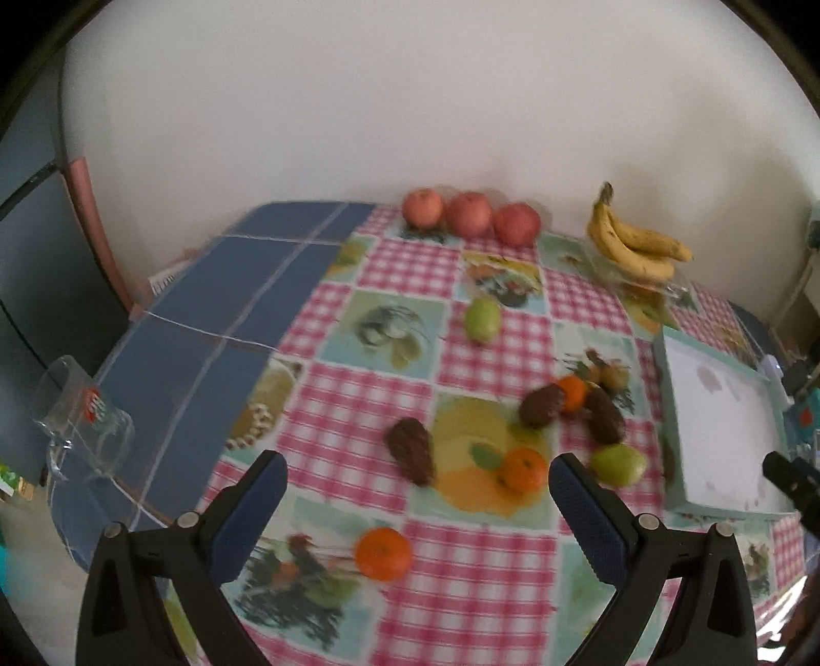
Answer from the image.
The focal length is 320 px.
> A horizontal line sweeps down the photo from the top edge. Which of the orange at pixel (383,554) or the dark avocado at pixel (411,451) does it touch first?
The dark avocado.
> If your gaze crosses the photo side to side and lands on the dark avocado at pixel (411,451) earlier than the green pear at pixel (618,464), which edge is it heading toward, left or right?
Right.
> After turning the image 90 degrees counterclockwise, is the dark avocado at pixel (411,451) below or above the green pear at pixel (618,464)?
Below.
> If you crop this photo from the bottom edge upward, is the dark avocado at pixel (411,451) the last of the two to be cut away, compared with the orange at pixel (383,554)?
Yes.
